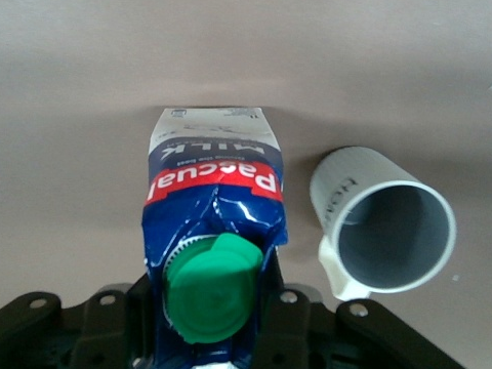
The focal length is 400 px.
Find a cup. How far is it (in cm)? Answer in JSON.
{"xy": [390, 230], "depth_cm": 32.4}
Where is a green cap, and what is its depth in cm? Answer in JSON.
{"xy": [210, 284], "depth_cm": 12.1}
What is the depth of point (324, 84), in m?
0.332
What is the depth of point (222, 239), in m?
0.123
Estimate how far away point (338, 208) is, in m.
0.257
